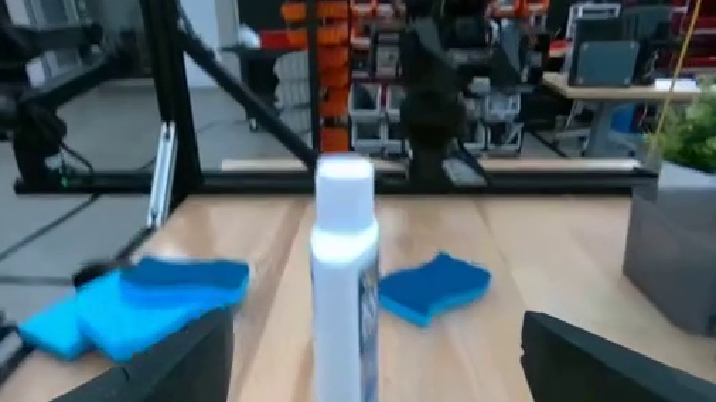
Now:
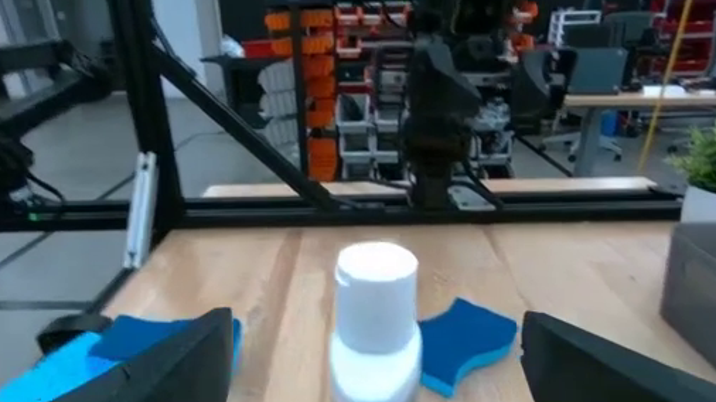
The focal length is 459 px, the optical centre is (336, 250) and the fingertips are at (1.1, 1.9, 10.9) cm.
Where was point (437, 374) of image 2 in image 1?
[415, 309]
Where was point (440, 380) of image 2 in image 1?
[417, 313]
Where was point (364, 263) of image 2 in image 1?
[338, 170]
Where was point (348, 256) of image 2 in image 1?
[326, 167]
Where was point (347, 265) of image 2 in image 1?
[325, 171]
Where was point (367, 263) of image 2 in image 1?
[340, 170]
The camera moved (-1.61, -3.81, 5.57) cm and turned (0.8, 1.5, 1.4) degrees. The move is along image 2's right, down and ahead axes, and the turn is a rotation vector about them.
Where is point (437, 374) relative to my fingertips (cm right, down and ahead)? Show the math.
Same point in image 1: (415, 309)
Lens distortion: small
With the camera's turn undone = (415, 309) rotated by (-0.8, -1.5, -1.4) degrees = (404, 313)
Disparity in y = 313 − 374 = -61 px
Pixels from centre = 313 − 250 = 63 px
Depth = (focal length × move down − pixels from centre × move ahead) / disparity = (459 × (-3.81) − 63 × 5.57) / (-61) = (-1748.79 − 350.91) / (-61) = -2099.7 / (-61) = 34.4 cm
Right of the camera = (x − centre x) × depth / focal length = (437 − 336) × 34.4 / 459 = 7.6 cm
Down from the camera = (y − centre y) × depth / focal length = (374 − 250) × 34.4 / 459 = 9.3 cm
From the fingertips = (right, down, depth) − fingertips = (7.6, 9.3, 34.4) − (1.1, 1.9, 10.9) = (6.5, 7.4, 23.5) cm
Between the fingers? no
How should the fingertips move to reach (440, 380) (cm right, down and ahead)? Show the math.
Same point in image 1: (417, 313)
Lens distortion: small
With the camera's turn undone = (417, 313) rotated by (-0.8, -1.5, -1.4) degrees = (406, 317)
Disparity in y = 317 − 380 = -63 px
Pixels from centre = 317 − 250 = 67 px
Depth = (focal length × move down − pixels from centre × move ahead) / disparity = (459 × (-3.81) − 67 × 5.57) / (-63) = (-1748.79 − 373.19) / (-63) = -2121.98 / (-63) = 33.7 cm
Right of the camera = (x − centre x) × depth / focal length = (440 − 336) × 33.7 / 459 = 7.6 cm
Down from the camera = (y − centre y) × depth / focal length = (380 − 250) × 33.7 / 459 = 9.5 cm
From the fingertips = (right, down, depth) − fingertips = (7.6, 9.5, 33.7) − (1.1, 1.9, 10.9) = (6.5, 7.6, 22.8) cm
Between the fingers? no
